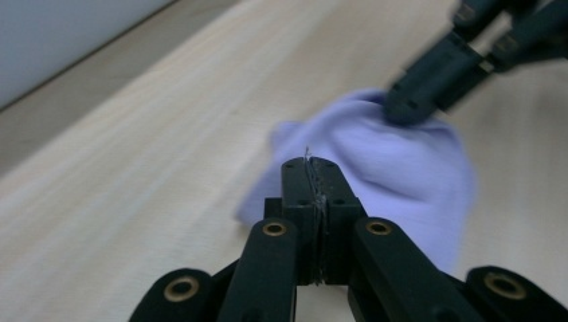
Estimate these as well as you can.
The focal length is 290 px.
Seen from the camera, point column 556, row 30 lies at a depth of 9.8 centimetres.
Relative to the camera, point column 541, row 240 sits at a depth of 14.3 centimetres.
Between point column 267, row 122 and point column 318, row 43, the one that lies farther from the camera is point column 318, row 43.
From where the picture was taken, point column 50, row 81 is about 15.0 centimetres away.
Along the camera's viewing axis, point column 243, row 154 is 14.5 centimetres out.
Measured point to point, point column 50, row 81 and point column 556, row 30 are 21.9 centimetres apart.
